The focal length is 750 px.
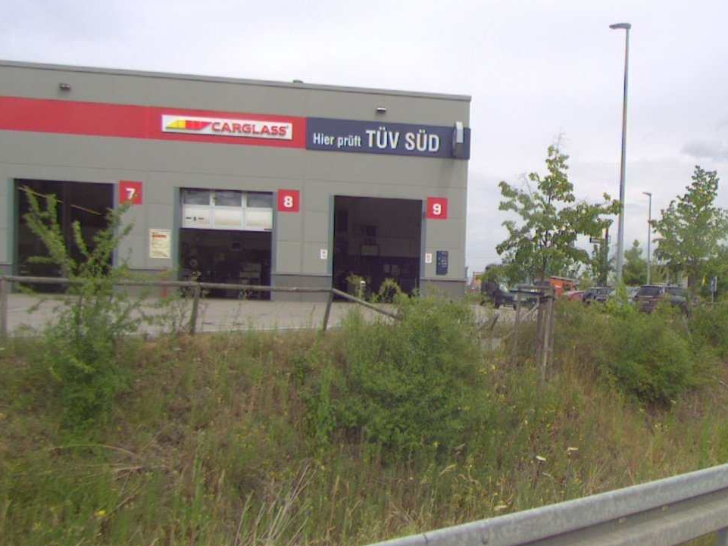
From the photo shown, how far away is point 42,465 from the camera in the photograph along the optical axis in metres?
7.80

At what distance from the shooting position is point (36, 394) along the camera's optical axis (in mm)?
8960

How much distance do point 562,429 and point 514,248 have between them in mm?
3569

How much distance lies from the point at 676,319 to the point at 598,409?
21.5 ft

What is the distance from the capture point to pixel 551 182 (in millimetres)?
14204

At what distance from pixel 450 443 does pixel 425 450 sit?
1.25 ft

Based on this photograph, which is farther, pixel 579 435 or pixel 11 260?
pixel 11 260

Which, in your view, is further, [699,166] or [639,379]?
[699,166]

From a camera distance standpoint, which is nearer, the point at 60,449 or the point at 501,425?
the point at 60,449

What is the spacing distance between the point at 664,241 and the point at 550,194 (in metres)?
9.04

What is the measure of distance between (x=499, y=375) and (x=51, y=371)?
716 centimetres

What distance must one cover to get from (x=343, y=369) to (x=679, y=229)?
13.2 meters

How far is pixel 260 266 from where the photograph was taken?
34.9 m

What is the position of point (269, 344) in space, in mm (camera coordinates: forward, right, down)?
(11602, -1401, 1044)

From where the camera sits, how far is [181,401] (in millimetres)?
9824

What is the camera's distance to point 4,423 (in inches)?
335

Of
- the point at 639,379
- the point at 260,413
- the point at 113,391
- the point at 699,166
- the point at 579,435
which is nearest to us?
the point at 113,391

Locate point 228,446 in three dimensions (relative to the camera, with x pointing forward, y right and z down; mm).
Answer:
(9166, -1594, 1999)

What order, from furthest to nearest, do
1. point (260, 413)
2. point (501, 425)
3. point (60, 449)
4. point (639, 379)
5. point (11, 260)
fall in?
point (11, 260) > point (639, 379) > point (501, 425) > point (260, 413) > point (60, 449)

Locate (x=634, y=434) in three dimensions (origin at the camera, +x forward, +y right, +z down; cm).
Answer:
(1383, 520, 298)

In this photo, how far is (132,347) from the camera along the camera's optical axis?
1004 cm

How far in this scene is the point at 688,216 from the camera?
20.7m

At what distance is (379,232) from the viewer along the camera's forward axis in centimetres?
3657
